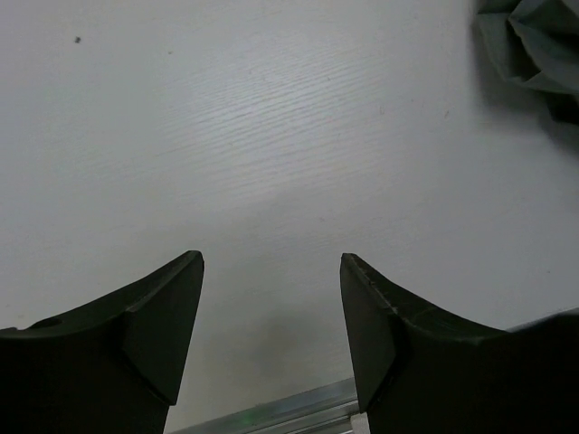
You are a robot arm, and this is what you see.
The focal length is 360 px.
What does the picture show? Two black gripper fingers over a pale, plain surface, with a piece of dark grey-green fabric at the upper right.
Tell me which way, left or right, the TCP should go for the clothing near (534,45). Right.
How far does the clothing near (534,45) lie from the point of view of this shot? 258 mm.
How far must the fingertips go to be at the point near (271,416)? 199 mm.
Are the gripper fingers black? Yes, they're black.
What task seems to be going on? Possibly handling or folding fabric.
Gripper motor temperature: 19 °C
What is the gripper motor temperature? 19 °C
